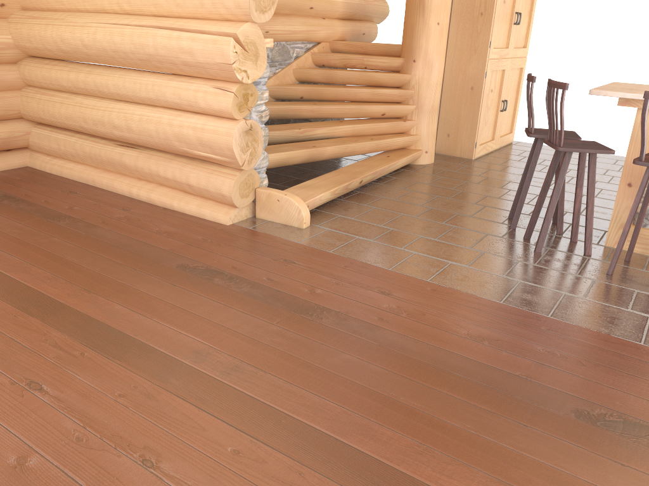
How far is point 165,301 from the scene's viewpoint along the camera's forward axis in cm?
345

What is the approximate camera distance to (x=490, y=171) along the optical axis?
714 cm

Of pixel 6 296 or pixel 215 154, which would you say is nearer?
pixel 6 296

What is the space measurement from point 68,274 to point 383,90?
14.9 feet

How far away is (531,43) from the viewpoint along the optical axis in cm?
1073

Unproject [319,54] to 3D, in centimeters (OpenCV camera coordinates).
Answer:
(-7, -243, 720)

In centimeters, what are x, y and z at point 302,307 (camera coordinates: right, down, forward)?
(-14, 40, 346)

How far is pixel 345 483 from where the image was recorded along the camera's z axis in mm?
2141

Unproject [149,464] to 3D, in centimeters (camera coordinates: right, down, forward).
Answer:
(-68, 86, 219)

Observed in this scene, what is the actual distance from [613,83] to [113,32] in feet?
14.6

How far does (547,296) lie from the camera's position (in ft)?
12.3

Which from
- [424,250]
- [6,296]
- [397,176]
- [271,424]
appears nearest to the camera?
[271,424]

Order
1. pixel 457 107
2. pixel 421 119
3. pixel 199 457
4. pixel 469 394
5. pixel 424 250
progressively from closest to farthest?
pixel 199 457 → pixel 469 394 → pixel 424 250 → pixel 421 119 → pixel 457 107

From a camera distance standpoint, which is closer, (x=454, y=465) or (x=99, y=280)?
(x=454, y=465)

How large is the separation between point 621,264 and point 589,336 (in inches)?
53.6

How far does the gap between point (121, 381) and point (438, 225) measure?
3.20 m

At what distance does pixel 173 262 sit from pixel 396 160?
3382 mm

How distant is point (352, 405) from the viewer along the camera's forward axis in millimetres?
2579

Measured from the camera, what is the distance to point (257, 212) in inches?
196

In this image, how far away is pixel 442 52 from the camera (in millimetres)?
6951

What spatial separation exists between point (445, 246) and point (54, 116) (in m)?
4.21

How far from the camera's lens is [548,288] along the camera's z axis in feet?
12.7

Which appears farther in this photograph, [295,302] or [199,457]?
[295,302]
